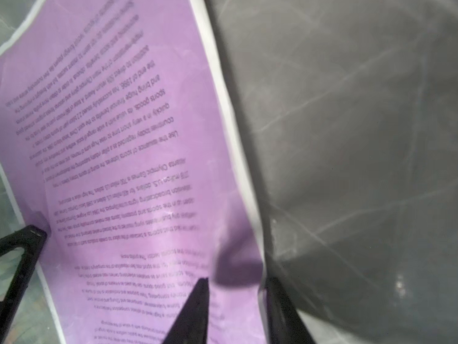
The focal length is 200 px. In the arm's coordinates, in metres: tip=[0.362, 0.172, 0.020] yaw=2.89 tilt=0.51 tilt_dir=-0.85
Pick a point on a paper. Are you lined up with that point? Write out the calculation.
Paper: at (98, 101)
Going straight down, the gripper lands at: (239, 277)
Gap right in the picture ≈ -0.082 m
Gap up in the picture ≈ 0.083 m
Picture right, in the arm's axes = (cos(yaw), sin(yaw)) = (cos(2.89), sin(2.89)) = (-0.969, 0.249)
Picture up, in the arm's axes = (-sin(yaw), cos(yaw)) = (-0.249, -0.969)
Move = gap right × picture right + gap up × picture up = -0.082 × (-0.969, 0.249) + 0.083 × (-0.249, -0.969) = (0.059, -0.101) m
New position = tip + move = (0.362, 0.172) + (0.059, -0.101) = (0.421, 0.071) m
Distance to move = √(0.059² + (-0.101)²) = 0.117 m
Lined up (within 0.02 m)? 0.117 ≥ 0.02, so no
